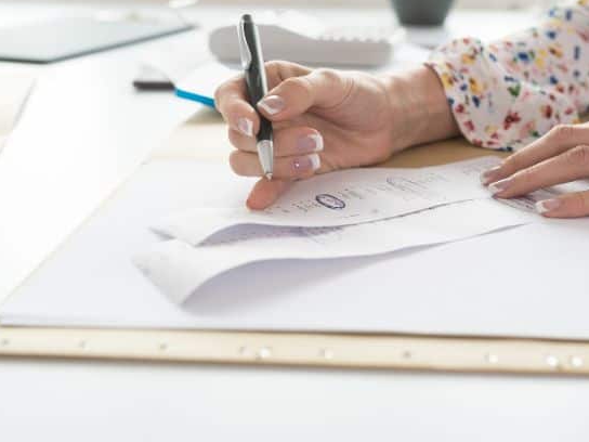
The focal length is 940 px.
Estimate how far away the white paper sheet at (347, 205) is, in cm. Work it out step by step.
Edges: (155, 225), (479, 179)
True size: about 23.2 cm
Size in the image = sqrt((479 - 155)^2 + (225 - 179)^2) = 327 px
Depth = focal length * true size / size in the image = 940 * 23.2 / 327 = 66.7 cm
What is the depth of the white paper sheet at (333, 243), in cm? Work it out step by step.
Edges: (138, 268), (531, 218)
True size: about 23.9 cm
Size in the image = sqrt((531 - 138)^2 + (268 - 218)^2) = 396 px
Depth = focal length * true size / size in the image = 940 * 23.9 / 396 = 56.7 cm
